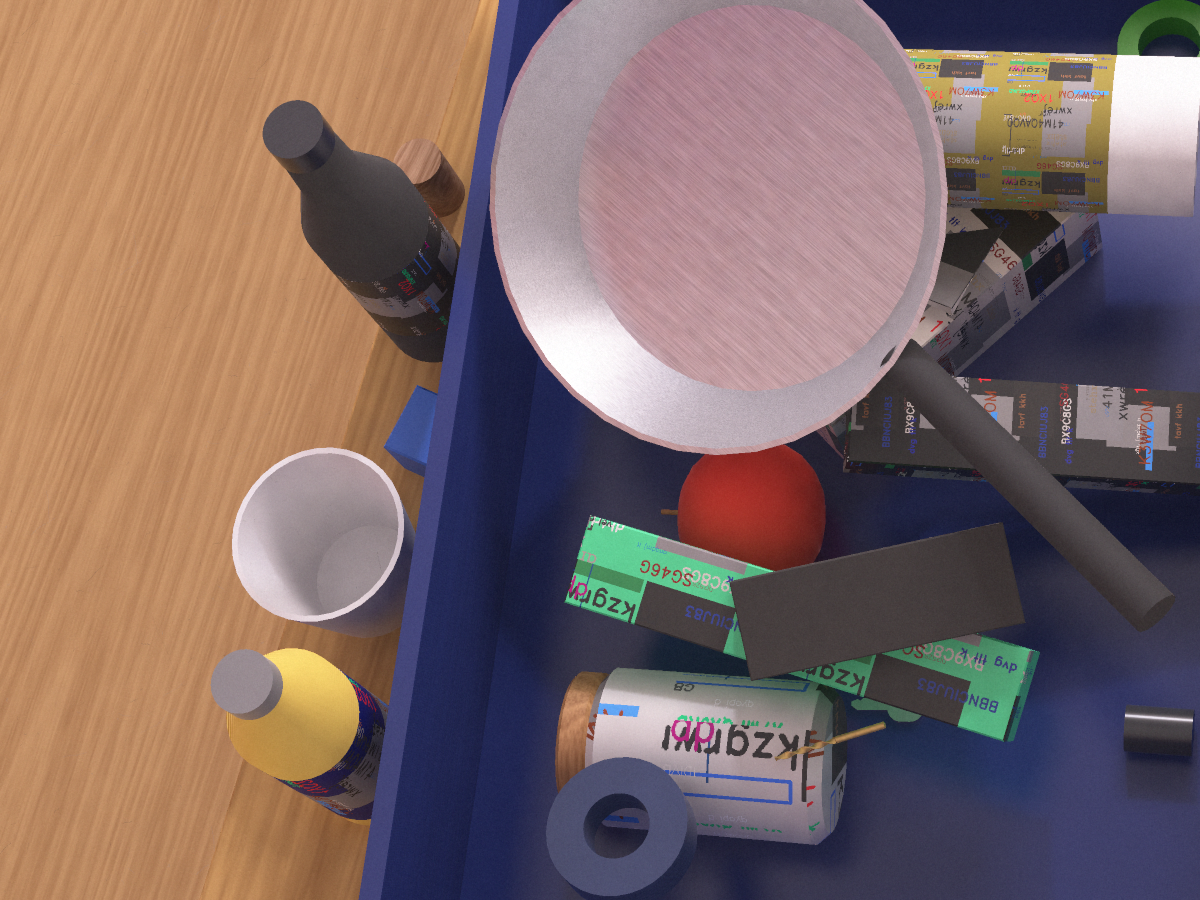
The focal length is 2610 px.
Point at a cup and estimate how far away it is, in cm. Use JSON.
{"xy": [326, 543], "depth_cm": 139.4}
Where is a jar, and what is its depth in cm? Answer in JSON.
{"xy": [715, 747], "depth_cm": 123.2}
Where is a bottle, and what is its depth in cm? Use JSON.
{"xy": [304, 726], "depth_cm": 121.0}
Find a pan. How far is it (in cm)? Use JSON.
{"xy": [748, 239], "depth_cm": 126.4}
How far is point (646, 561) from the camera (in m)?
1.25
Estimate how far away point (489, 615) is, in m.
1.34
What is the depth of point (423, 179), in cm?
140.9
